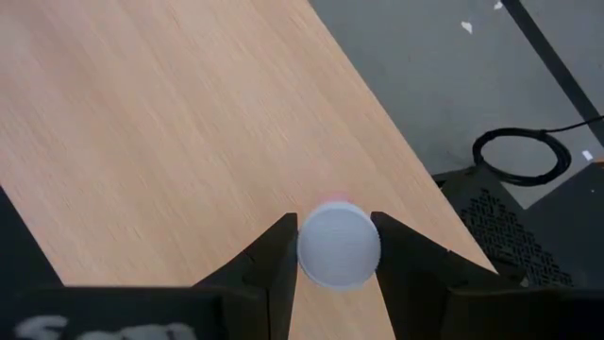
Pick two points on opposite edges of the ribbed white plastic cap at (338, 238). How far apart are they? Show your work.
Real span ~ 2.7 cm
Endpoints: (338, 201), (338, 289)
Span in pixels = 289 - 201 = 88 px
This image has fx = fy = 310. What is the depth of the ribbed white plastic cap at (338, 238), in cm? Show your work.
Distance from the camera = focal length * real span / span in pixels = 310 * 2.7 / 88 = 9.5 cm
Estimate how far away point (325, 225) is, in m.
0.094
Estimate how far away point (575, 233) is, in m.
1.177
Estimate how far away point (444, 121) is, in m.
1.241
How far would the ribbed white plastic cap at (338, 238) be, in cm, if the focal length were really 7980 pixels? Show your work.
Distance from the camera = focal length * real span / span in pixels = 7980 * 2.7 / 88 = 244.8 cm
